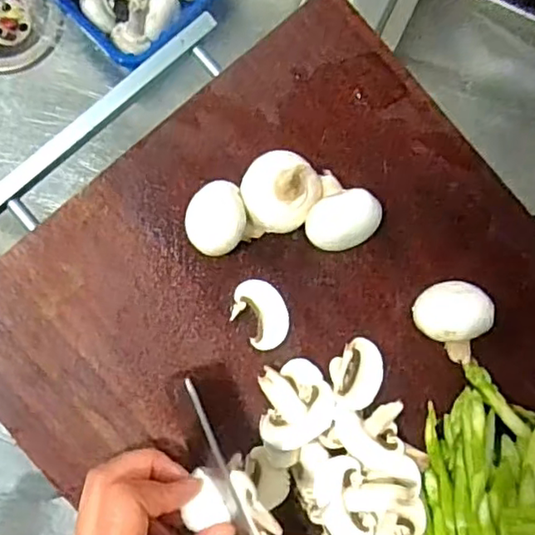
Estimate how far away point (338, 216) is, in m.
0.291
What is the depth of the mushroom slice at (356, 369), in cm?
31.4
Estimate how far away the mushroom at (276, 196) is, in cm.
30.1
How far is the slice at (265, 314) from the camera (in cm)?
31.7
